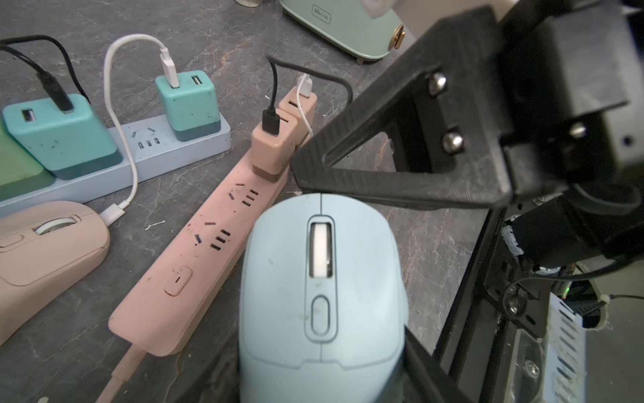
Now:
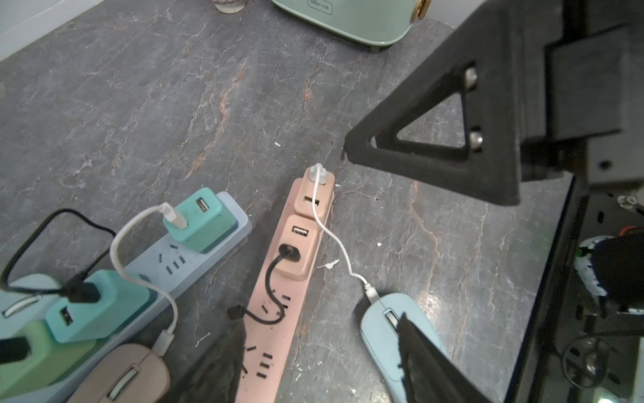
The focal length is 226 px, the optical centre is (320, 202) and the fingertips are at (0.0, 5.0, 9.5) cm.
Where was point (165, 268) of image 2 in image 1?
[136, 143]
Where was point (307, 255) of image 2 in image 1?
[285, 135]
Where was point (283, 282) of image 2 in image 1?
[253, 178]
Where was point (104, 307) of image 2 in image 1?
[72, 120]
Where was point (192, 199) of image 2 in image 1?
[188, 74]
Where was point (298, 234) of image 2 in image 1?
[280, 119]
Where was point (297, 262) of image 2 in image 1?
[275, 136]
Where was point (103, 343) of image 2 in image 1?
[48, 181]
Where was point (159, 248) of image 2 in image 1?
[135, 127]
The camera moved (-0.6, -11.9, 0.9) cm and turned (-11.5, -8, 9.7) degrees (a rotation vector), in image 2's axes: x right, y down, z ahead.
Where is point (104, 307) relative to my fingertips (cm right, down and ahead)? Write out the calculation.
In image 1: (72, 120)
Lens distortion: small
Corrected for the turn = (72, 120) rotated by (11.5, 8, -9.7) degrees = (106, 119)
Parallax in y = 119 - 307 = -188 px
Pixels from centre = 119 - 202 = -83 px
Depth = (focal length · move down - pixels from centre · move ahead) / parallax = (226 · (-11.9) - (-83) · 0.9) / (-188) = (-2689.4 - (-74.7)) / (-188) = -2614.7 / (-188) = 13.9 cm
Right of the camera ≈ -13.3 cm
Down from the camera ≈ 6.0 cm
From the fingertips = (right, down, depth) - fingertips = (-13.3, 6.0, 13.9) - (0.0, 5.0, 9.5) = (-13.3, 1.0, 4.4) cm
Between the fingers? no
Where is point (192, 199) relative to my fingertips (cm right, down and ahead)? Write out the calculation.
In image 1: (188, 74)
Lens distortion: small
Corrected for the turn = (188, 74) rotated by (11.5, 8, -9.7) degrees = (189, 44)
Parallax in y = 44 - 199 = -155 px
Pixels from centre = 44 - 202 = -158 px
Depth = (focal length · move down - pixels from centre · move ahead) / parallax = (226 · (-11.9) - (-158) · 0.9) / (-155) = (-2689.4 - (-142.2)) / (-155) = -2547.2 / (-155) = 16.4 cm
Right of the camera = (x - centre x) · depth / focal length = (192 - 320) · 16.4 / 226 = -9.3 cm
Down from the camera = (y - centre y) · depth / focal length = (199 - 202) · 16.4 / 226 = -0.2 cm
From the fingertips = (right, down, depth) - fingertips = (-9.3, -0.2, 16.4) - (0.0, 5.0, 9.5) = (-9.3, -5.2, 6.9) cm
Between the fingers? no
